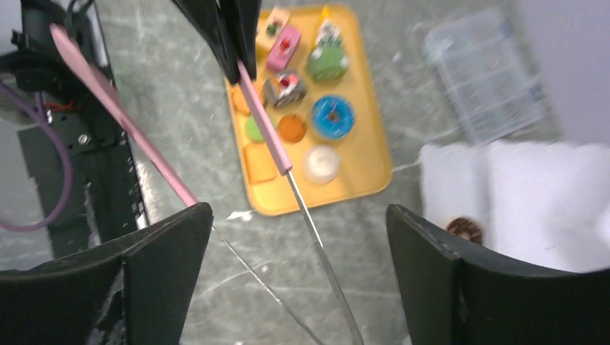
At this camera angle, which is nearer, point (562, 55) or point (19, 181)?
point (19, 181)

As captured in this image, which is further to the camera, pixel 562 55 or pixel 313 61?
pixel 562 55

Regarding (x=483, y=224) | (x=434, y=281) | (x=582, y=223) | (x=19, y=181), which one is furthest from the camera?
(x=483, y=224)

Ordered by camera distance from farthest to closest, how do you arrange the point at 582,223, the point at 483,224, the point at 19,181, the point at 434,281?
the point at 483,224, the point at 19,181, the point at 582,223, the point at 434,281

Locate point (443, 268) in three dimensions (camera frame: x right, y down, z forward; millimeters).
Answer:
(36, 26, 84)

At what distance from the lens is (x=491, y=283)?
0.212ft

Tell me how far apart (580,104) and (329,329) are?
55.3 cm

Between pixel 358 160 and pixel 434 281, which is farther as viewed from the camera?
pixel 358 160

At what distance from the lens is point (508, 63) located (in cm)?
51.2

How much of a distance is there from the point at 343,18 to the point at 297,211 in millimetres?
322

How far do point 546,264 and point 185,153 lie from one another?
1.615 ft

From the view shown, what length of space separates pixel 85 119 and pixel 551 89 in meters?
0.76

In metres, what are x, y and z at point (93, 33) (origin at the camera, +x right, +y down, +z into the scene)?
(-0.305, -0.194, 0.435)

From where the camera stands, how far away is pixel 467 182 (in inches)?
20.08

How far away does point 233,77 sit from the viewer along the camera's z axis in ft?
0.64

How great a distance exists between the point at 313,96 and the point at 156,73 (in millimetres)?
233

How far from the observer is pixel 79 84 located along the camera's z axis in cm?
39.2

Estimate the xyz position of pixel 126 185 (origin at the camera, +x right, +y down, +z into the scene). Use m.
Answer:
(-0.253, 0.019, 0.428)

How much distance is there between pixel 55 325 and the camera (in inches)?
2.42

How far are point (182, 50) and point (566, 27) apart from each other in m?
0.62

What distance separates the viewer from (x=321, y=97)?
0.46 meters

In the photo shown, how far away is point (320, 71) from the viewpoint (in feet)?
1.50

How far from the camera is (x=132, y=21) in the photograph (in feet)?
1.50
